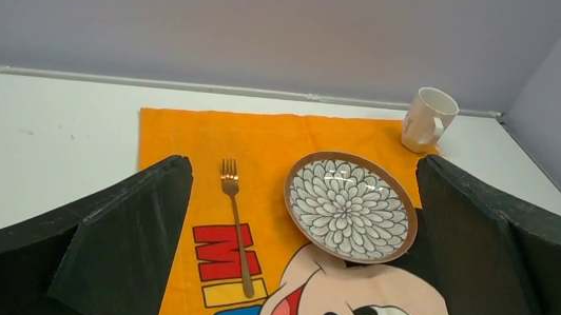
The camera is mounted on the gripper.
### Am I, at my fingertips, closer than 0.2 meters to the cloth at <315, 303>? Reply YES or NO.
NO

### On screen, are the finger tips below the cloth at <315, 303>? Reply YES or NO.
NO

